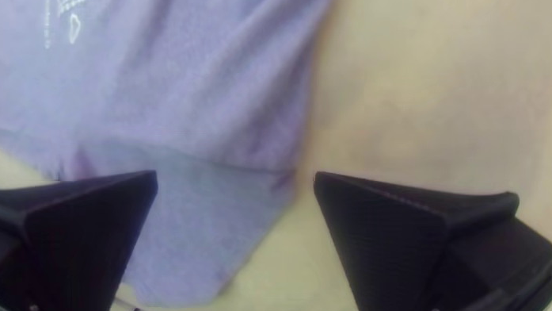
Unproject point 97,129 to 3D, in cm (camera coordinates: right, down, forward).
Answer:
(-12.6, -1.4, 16.3)

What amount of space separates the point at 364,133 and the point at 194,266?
0.492ft

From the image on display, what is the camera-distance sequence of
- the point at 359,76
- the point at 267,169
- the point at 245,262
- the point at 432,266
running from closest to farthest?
the point at 432,266
the point at 359,76
the point at 267,169
the point at 245,262

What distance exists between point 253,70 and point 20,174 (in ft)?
1.04

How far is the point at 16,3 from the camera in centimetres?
14.6

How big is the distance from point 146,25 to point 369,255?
15.8 centimetres

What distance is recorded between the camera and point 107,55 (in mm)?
143

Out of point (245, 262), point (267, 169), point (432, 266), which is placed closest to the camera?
point (432, 266)

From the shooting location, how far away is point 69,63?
152 millimetres

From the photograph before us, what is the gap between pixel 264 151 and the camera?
142 millimetres

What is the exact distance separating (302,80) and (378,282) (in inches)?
3.69

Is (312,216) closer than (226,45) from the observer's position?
No

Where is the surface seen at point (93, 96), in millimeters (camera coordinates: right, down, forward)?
(-126, -37, 155)

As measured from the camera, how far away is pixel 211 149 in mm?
149

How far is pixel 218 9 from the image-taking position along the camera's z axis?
0.400ft

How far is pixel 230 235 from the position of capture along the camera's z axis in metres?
0.17

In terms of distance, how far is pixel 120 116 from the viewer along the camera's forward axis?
0.510ft

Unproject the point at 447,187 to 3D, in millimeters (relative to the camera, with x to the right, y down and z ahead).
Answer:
(96, 22, 129)

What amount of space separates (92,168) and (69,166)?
0.03 meters

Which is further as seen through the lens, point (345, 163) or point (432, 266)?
point (345, 163)

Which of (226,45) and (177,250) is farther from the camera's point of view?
(177,250)

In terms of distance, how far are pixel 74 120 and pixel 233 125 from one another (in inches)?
5.25

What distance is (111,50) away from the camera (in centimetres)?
14.1
